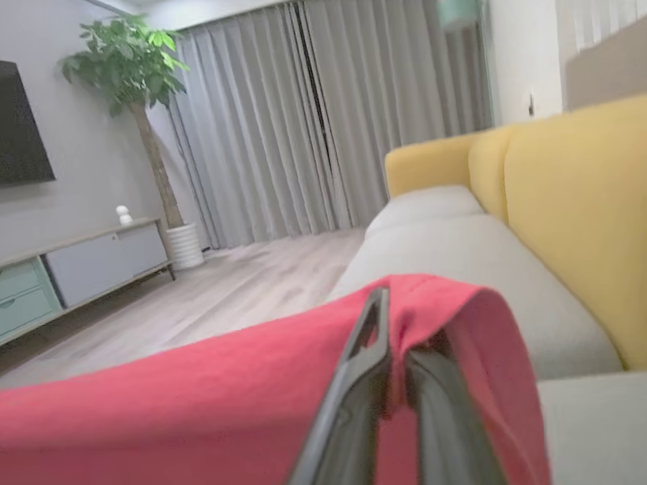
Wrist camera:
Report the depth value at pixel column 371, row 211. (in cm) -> 371.4 cm
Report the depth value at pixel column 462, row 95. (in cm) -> 326.7 cm
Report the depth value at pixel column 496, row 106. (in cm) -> 295.0 cm
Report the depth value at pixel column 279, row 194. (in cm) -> 390.9 cm
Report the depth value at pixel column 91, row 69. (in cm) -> 306.1 cm
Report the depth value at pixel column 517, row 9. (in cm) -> 198.5 cm
